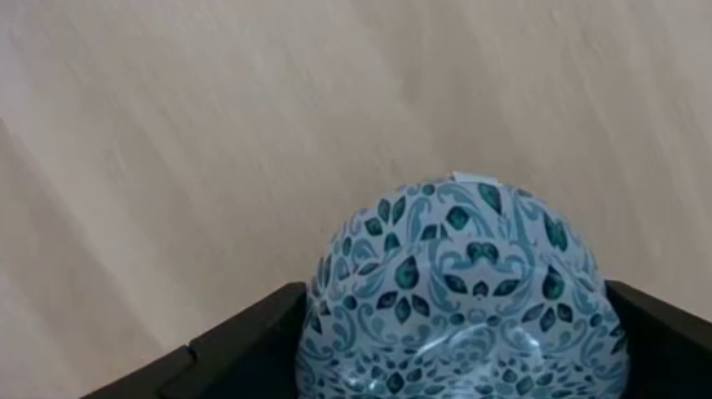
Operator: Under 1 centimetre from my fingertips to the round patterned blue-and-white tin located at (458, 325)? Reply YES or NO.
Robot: NO
